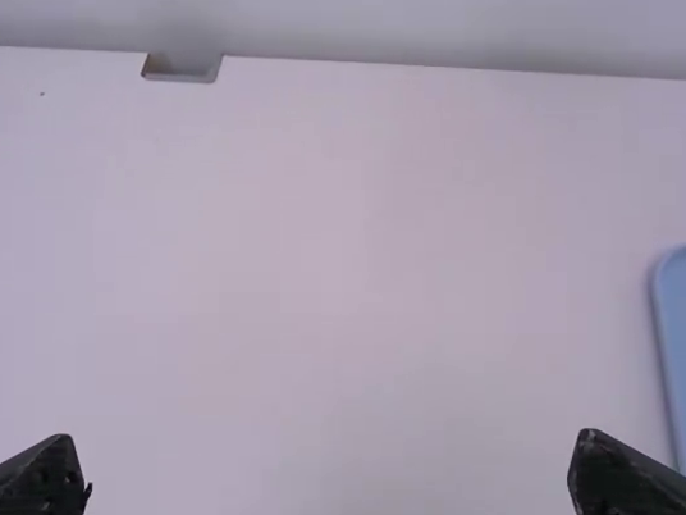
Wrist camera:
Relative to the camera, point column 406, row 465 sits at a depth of 0.271 m.
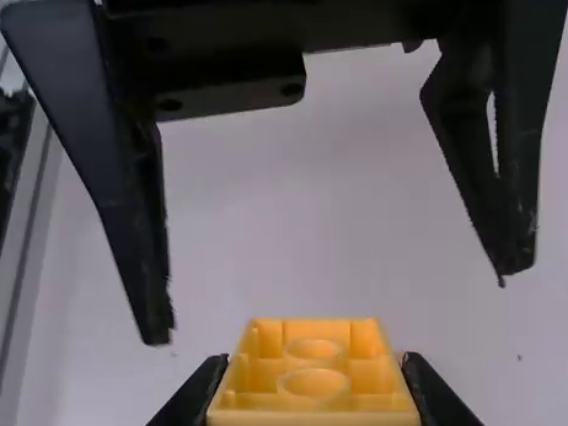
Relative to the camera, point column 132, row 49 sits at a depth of 0.142 m.
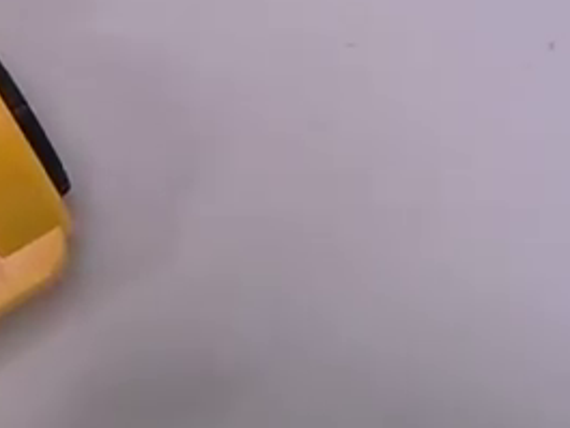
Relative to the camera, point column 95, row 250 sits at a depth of 0.136 m.
